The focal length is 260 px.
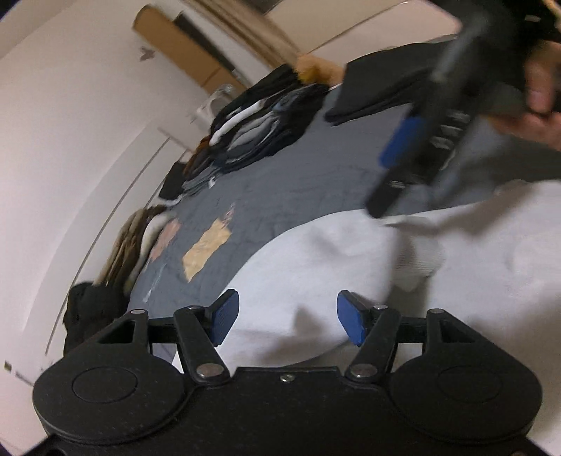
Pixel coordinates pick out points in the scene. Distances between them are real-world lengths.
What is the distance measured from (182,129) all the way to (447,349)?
6.813 feet

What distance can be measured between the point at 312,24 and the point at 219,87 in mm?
858

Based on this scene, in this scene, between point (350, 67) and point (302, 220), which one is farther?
point (350, 67)

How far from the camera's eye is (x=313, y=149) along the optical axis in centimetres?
62.1

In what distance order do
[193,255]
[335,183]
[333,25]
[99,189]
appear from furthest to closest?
[99,189] > [333,25] > [193,255] > [335,183]

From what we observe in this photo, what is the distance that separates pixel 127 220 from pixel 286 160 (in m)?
1.147

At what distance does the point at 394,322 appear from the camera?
0.086 metres

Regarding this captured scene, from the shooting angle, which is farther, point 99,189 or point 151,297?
point 99,189

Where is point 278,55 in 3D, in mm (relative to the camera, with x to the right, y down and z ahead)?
(-60, -1103, 1379)

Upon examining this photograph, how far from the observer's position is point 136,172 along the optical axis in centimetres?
151.7

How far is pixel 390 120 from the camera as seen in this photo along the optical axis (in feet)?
1.518

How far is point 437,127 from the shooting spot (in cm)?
10.4

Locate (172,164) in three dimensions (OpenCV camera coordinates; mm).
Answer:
(-819, -471, 1689)

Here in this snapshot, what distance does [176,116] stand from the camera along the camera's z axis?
174.4 centimetres

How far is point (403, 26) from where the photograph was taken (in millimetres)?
978

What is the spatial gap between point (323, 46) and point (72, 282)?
2.111 m

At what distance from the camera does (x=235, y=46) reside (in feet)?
4.784

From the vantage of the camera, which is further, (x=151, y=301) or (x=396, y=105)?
(x=151, y=301)

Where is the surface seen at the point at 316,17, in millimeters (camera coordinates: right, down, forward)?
(162, -1240, 1139)

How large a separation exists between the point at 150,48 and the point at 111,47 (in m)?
0.359

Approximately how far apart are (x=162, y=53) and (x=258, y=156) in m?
1.622

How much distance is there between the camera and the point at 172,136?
172.0 cm

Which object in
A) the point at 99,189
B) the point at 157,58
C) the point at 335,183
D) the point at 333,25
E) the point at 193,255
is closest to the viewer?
the point at 335,183
